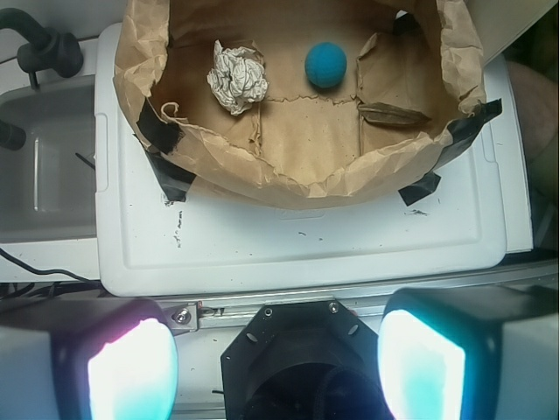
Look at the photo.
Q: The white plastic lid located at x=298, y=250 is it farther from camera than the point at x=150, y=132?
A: Yes.
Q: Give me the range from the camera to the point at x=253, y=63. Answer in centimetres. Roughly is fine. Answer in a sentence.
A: In camera coordinates, the point at x=253, y=63 has a depth of 27 centimetres.
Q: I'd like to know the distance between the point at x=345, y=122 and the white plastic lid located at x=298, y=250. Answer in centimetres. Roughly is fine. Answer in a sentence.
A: Going straight from the point at x=345, y=122 to the white plastic lid located at x=298, y=250 covers 14 centimetres.
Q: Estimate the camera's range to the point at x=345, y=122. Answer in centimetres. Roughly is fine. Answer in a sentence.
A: The distance from the camera to the point at x=345, y=122 is 29 centimetres.
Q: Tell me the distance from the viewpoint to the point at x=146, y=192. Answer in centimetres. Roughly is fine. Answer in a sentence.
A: From the lens, the point at x=146, y=192 is about 30 centimetres away.
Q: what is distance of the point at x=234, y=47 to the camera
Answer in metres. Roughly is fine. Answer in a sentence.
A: Looking through the camera, the point at x=234, y=47 is about 0.30 metres away.
